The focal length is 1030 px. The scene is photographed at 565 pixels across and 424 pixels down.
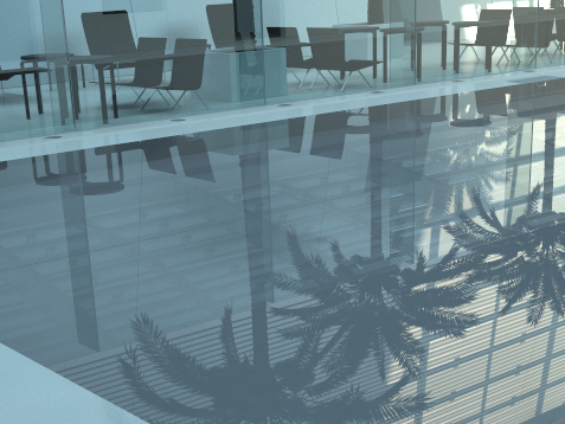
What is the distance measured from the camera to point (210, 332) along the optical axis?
202 inches

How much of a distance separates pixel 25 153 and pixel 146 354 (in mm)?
6671

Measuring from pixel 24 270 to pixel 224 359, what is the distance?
2185mm

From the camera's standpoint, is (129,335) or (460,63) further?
(460,63)

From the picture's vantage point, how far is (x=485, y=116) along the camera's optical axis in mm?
12479

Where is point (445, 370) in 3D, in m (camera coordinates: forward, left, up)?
(4.51, -0.72, -0.70)

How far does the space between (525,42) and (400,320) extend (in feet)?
42.4

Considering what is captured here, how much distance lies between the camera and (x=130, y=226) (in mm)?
7524

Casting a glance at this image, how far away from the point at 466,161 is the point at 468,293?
4.12m

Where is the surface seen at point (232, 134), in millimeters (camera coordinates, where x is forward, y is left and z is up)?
(11894, 564, 850)

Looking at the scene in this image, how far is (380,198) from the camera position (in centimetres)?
816

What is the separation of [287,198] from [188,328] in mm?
3206

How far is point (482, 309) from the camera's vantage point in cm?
533

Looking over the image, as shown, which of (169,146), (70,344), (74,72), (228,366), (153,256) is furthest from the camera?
(74,72)

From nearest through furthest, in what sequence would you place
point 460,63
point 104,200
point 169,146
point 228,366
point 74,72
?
1. point 228,366
2. point 104,200
3. point 169,146
4. point 74,72
5. point 460,63

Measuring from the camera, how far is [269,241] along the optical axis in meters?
6.95

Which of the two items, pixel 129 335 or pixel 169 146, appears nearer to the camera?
pixel 129 335

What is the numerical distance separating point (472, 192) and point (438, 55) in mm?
8125

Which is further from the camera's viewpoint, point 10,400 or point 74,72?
point 74,72

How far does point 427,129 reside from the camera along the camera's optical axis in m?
11.6

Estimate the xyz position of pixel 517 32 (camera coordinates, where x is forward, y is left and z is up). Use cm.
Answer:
(1710, -373, 280)

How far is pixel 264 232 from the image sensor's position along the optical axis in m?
7.19

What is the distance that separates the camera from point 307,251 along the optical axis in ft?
21.8
